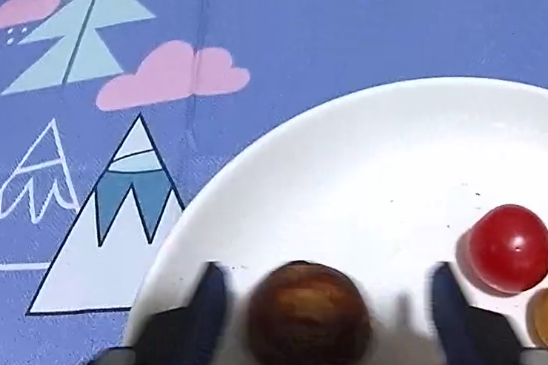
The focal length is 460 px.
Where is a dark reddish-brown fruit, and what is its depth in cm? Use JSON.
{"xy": [306, 312], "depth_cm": 13.4}
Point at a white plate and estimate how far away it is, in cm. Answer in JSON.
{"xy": [372, 185], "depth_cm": 18.2}
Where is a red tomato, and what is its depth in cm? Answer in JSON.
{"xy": [509, 246], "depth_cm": 14.7}
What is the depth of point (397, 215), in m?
0.180
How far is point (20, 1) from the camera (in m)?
0.295
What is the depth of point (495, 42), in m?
0.265
